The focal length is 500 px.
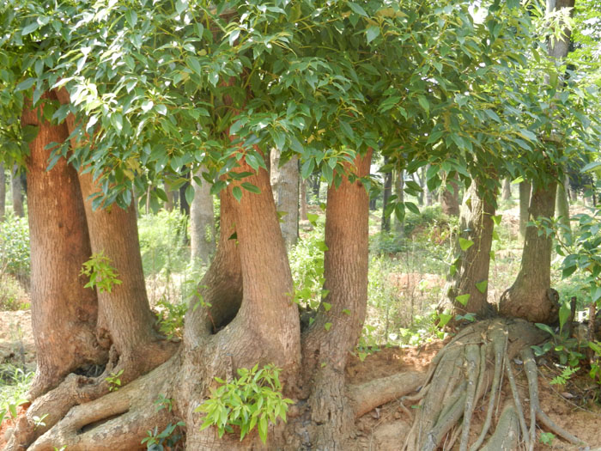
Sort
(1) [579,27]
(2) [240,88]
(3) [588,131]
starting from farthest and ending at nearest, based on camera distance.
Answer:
(1) [579,27]
(3) [588,131]
(2) [240,88]

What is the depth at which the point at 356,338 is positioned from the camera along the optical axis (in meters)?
4.54

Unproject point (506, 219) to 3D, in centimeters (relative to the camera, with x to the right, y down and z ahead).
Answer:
(758, -22, 1850)

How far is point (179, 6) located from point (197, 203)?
780cm

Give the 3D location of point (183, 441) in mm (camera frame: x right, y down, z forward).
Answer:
(-989, 1825, 4234)

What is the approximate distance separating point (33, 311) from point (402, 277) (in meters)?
4.76

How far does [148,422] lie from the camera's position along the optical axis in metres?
4.27

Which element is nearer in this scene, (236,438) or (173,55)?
(173,55)

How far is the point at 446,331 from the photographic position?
16.9 ft

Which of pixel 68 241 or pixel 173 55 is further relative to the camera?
pixel 68 241

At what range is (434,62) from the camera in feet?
8.86

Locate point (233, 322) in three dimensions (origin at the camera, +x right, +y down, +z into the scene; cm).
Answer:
(-56, 81, 419)

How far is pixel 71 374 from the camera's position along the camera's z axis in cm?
471

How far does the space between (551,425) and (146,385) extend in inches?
133

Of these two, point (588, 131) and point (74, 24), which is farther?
point (588, 131)

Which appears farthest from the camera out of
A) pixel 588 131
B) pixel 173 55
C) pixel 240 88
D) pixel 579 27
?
pixel 579 27

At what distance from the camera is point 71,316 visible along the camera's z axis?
4.89 meters

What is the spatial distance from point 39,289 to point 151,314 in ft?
3.50

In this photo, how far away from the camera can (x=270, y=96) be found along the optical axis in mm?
3355

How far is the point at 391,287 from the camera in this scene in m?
6.45

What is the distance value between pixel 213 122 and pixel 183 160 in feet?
2.66

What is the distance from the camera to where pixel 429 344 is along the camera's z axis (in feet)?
16.5

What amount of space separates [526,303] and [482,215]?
3.17ft
